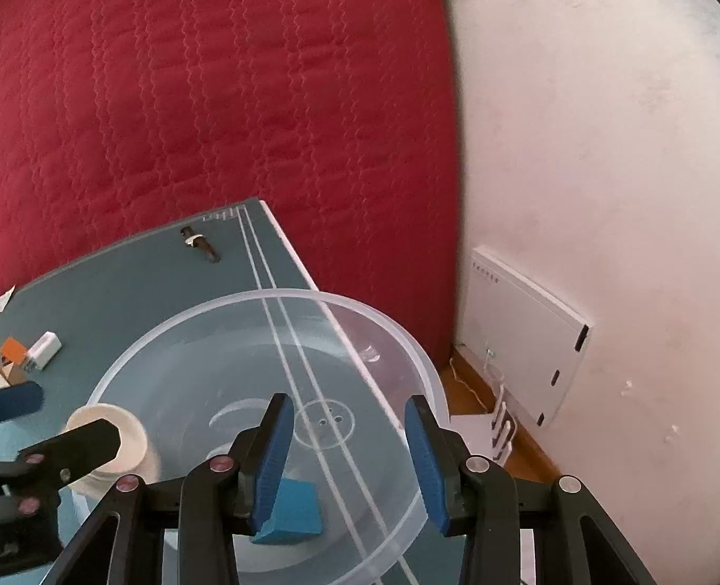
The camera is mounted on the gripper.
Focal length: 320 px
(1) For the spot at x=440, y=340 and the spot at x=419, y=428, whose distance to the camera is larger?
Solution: The spot at x=440, y=340.
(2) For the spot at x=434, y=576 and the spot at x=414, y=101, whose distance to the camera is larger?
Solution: The spot at x=414, y=101.
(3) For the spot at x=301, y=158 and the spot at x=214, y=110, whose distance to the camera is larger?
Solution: The spot at x=301, y=158.
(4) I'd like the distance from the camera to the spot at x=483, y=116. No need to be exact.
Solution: 26 inches.
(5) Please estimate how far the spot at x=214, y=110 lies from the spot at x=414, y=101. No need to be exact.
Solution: 17 inches.
